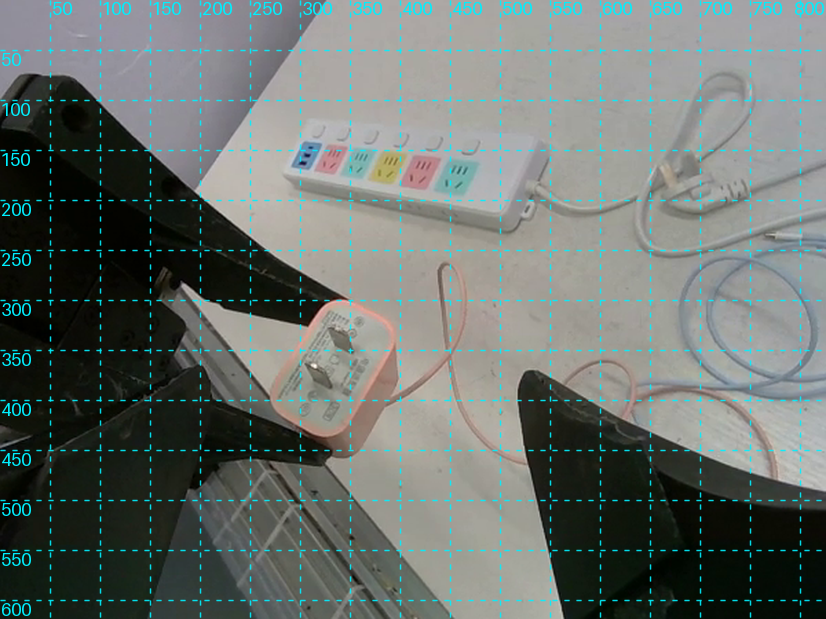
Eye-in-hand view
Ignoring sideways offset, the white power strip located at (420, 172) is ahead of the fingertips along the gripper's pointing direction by 0.344 m.
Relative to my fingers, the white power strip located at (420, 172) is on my right.
